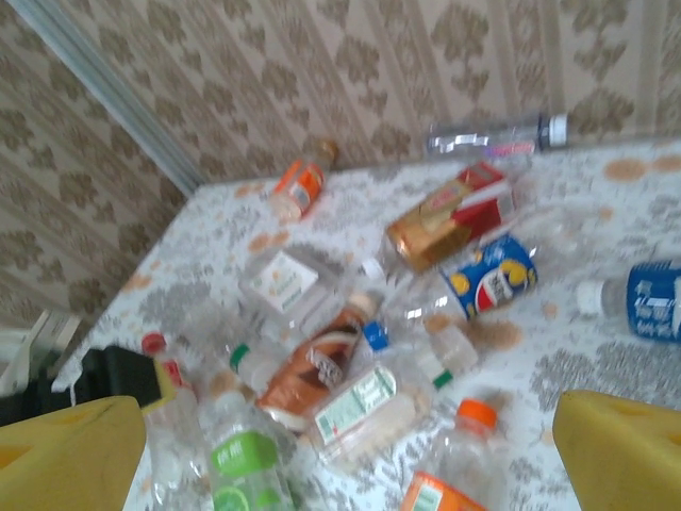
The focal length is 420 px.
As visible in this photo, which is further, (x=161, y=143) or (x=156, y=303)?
(x=161, y=143)

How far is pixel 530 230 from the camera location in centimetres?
46.1

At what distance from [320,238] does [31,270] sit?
505 millimetres

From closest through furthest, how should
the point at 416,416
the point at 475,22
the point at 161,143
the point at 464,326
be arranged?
the point at 416,416, the point at 464,326, the point at 475,22, the point at 161,143

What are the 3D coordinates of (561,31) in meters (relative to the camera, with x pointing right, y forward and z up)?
(0.236, 0.445, 0.243)

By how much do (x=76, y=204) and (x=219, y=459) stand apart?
598 millimetres

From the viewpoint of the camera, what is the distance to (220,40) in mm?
623

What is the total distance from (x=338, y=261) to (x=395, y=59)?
0.277 m

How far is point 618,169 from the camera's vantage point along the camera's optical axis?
0.463m

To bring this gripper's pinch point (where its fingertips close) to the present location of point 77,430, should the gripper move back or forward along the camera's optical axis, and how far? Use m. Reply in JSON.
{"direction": "back", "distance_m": 0.020}

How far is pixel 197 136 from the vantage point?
829mm

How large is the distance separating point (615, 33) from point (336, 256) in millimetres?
400

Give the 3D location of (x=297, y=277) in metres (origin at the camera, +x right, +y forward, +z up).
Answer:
(-0.055, 0.498, -0.026)

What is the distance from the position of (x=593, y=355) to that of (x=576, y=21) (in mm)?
343

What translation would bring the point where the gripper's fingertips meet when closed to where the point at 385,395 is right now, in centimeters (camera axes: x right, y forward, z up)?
(3.4, 25.3, -8.1)

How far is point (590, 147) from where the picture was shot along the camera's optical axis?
1.644ft

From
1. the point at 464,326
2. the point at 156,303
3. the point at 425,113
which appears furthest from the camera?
the point at 156,303

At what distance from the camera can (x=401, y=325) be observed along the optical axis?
1.489 ft

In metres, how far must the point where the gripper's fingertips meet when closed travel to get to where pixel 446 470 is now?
0.269

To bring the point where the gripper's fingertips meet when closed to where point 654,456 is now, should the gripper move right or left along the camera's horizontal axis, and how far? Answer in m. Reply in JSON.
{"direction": "right", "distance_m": 0.048}

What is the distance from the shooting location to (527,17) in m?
0.448

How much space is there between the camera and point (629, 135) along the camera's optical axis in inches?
19.83

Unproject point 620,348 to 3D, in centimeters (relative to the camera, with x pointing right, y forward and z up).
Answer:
(23.4, 34.6, -7.9)

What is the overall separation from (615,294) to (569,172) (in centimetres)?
20.0

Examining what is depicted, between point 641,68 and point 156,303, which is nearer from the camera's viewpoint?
point 641,68

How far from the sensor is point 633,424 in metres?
0.072

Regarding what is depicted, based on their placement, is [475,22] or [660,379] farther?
[475,22]
